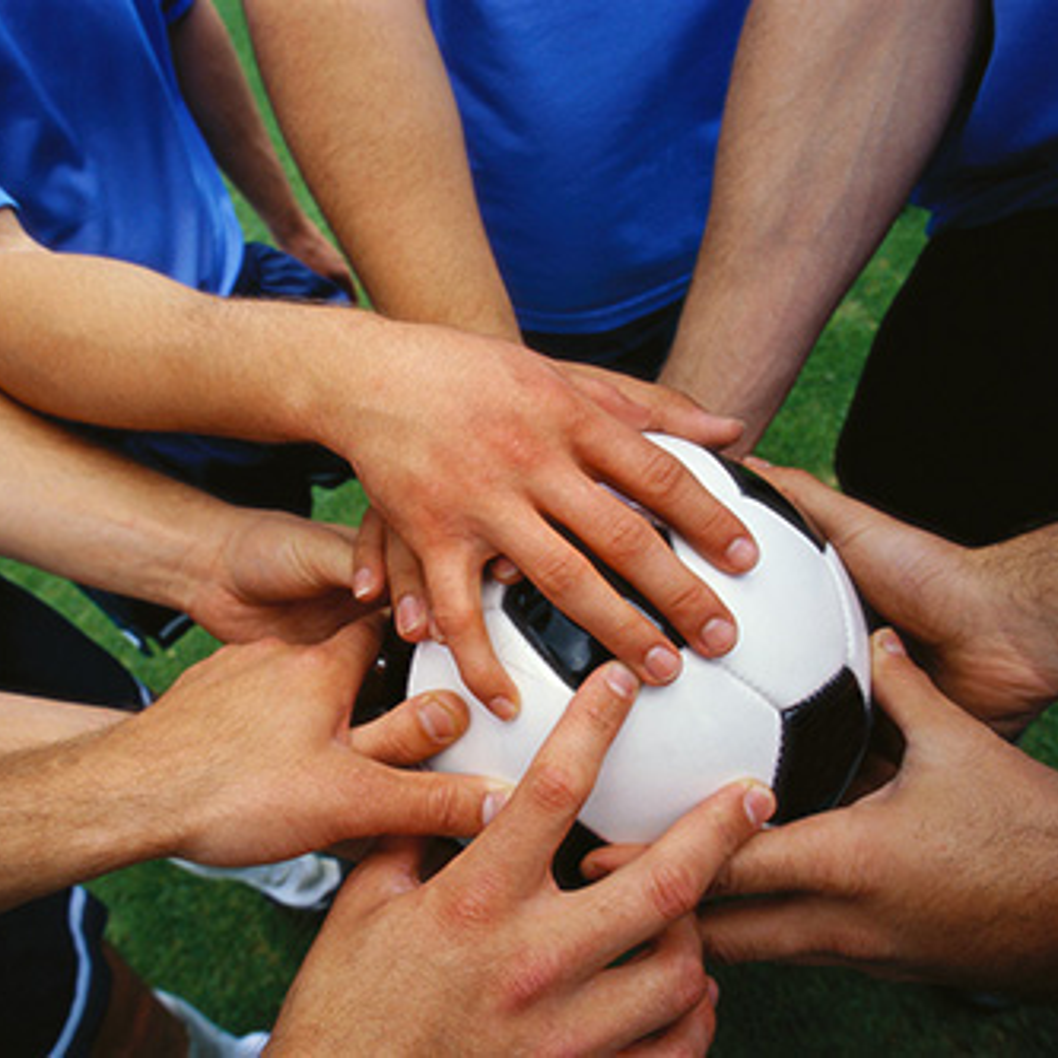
Checking the spot at pixel (x=948, y=910) against the spot at pixel (x=125, y=58), the farther from the camera turns out to be the spot at pixel (x=125, y=58).
Looking through the camera, the soccer ball at pixel (x=713, y=697) is about 45.9 centimeters away.
In this image, the depth of the spot at pixel (x=786, y=735) is roughly 46.9 centimeters.
Seen from the camera, the spot at pixel (x=1027, y=1) lies at a depth of 50.2 centimeters.
distance from the spot at pixel (x=948, y=910) to the soccer ball at pixel (x=713, y=697) is roughly 14.7 centimeters
Between the spot at pixel (x=1027, y=1) and the spot at pixel (x=125, y=58), the distance is 52.9 centimeters.
